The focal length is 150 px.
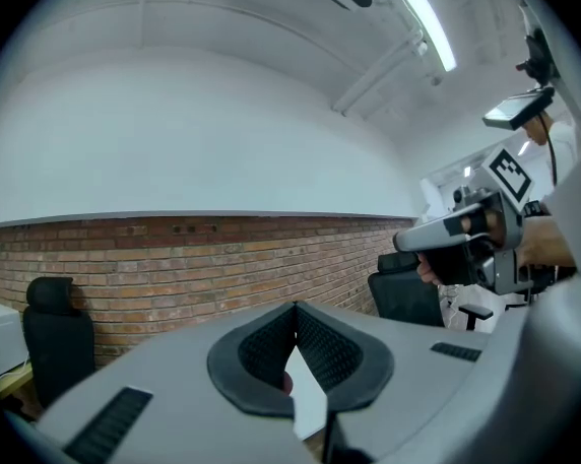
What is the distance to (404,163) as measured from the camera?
7.935 ft

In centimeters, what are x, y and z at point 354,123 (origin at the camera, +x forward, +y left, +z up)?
(172.2, -87.4, 148.9)

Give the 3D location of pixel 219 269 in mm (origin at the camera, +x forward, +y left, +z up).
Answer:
(729, 359, -192)

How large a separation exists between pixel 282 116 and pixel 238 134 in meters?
0.47

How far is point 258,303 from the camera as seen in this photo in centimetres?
78.2

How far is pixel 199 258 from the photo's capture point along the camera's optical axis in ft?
2.27

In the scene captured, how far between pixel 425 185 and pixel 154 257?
3.89 m

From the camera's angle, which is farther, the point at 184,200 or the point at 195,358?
the point at 184,200

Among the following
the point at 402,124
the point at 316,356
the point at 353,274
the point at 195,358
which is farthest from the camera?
the point at 402,124

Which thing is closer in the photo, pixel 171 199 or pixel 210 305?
pixel 171 199

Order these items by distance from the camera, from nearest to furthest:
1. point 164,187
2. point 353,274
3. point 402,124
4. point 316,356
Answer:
point 316,356 < point 164,187 < point 353,274 < point 402,124

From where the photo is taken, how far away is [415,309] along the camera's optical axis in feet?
2.55

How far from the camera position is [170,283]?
1.947ft

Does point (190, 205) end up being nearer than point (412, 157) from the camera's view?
Yes

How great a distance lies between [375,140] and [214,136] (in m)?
2.31

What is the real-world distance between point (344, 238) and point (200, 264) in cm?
106.8

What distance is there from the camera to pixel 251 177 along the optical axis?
77.6cm

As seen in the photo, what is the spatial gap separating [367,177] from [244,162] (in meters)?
1.27

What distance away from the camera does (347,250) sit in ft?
4.03

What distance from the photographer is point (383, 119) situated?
203.1cm

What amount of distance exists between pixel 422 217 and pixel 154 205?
3.32 metres

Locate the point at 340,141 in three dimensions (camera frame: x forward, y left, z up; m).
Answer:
(1.359, -0.503, 0.914)

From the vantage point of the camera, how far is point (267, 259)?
870mm
